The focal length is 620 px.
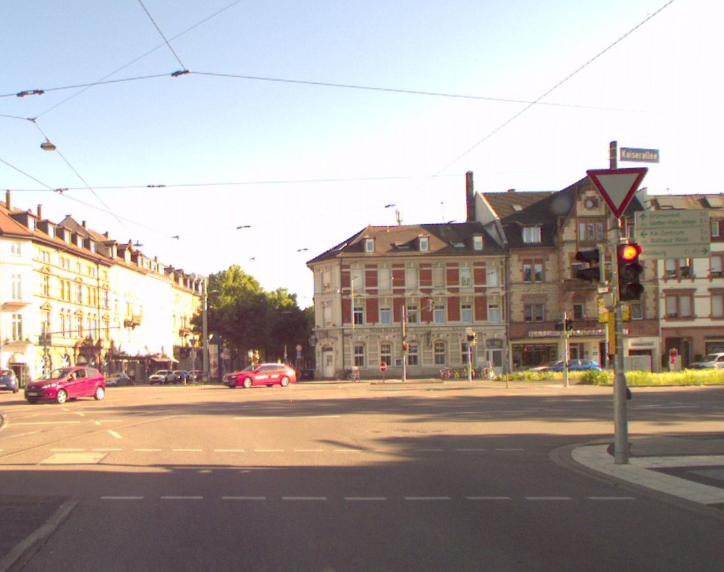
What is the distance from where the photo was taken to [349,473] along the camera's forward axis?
8.56 meters

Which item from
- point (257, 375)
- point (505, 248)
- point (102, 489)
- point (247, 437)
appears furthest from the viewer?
point (505, 248)

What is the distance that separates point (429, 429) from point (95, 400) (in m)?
15.3

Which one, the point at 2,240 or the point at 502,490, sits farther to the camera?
the point at 2,240

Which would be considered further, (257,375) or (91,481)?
(257,375)

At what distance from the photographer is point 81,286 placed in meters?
64.5

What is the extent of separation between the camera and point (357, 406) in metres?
20.2

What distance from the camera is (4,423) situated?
1424cm

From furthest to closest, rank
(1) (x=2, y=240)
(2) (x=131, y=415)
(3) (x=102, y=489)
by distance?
1. (1) (x=2, y=240)
2. (2) (x=131, y=415)
3. (3) (x=102, y=489)

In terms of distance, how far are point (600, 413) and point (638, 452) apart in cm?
791

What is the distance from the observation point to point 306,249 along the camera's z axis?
23.2 metres

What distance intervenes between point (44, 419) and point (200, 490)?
10.6m

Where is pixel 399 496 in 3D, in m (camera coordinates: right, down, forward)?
(0.38, 2.35, 7.21)

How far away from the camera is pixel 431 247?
2461 inches

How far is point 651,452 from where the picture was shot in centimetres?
1089

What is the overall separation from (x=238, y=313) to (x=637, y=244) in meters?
60.6

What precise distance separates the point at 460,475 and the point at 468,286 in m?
54.2

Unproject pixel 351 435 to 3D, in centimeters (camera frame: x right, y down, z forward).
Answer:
(-27, 301, 1294)

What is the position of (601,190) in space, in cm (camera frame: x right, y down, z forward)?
(325, -128, 1057)

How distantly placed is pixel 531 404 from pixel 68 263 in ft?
179

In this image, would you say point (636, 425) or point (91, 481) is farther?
point (636, 425)

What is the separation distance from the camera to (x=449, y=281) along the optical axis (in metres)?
62.2

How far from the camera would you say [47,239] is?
5601 cm
